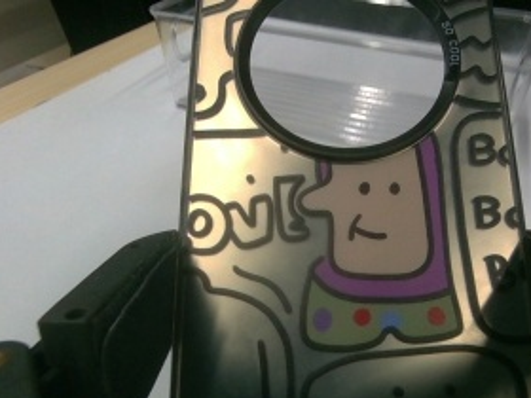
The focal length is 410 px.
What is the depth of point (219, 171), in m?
0.090
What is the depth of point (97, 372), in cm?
6.4
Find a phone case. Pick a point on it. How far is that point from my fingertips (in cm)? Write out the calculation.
Where the fingertips would meet: at (344, 255), depth ≈ 11.4 cm
Phone case: at (355, 343), depth ≈ 8.1 cm
Forward = object depth - fingertip depth = 8.1 - 11.4 = -3.3 cm
Right of the fingertips ≈ -0.1 cm
Down from the fingertips ≈ 1.5 cm
Total distance = sqrt(forward^2 + right^2 + down^2) = sqrt((-3.3)^2 + (-0.1)^2 + 1.5^2) = 3.6 cm
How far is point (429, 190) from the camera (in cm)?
8.8
